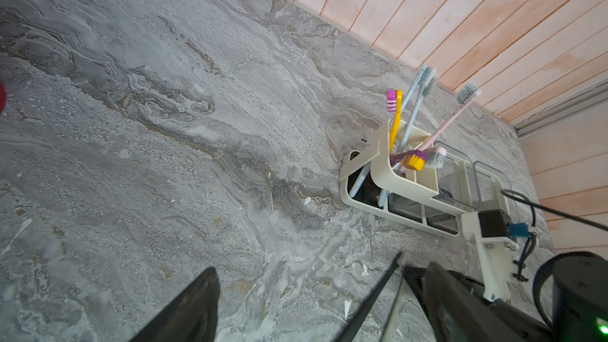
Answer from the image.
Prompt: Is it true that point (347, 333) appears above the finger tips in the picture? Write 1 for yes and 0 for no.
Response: 0

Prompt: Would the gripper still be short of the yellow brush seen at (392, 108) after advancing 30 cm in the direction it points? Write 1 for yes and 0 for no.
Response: 0

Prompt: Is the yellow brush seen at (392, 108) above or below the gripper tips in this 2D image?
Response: above

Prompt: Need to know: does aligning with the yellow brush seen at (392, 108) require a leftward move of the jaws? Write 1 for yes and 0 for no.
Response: 0

